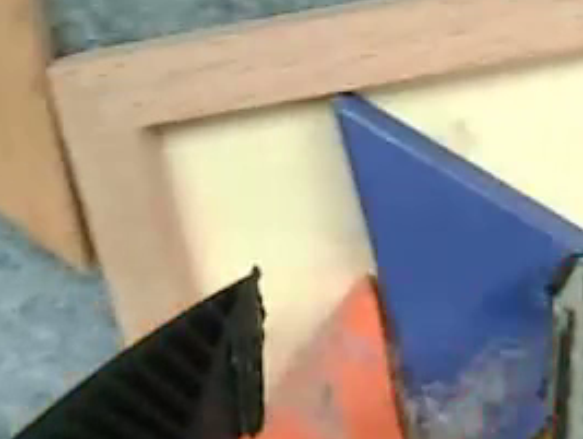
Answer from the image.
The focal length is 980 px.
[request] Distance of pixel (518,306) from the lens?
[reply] 0.131 m
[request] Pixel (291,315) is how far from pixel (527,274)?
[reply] 0.034 m
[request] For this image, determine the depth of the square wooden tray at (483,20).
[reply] 0.119 m
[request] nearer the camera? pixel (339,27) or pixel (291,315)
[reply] Pixel (339,27)
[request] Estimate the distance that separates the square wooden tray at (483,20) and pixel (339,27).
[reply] 0.018 m
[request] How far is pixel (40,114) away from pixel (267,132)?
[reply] 0.030 m
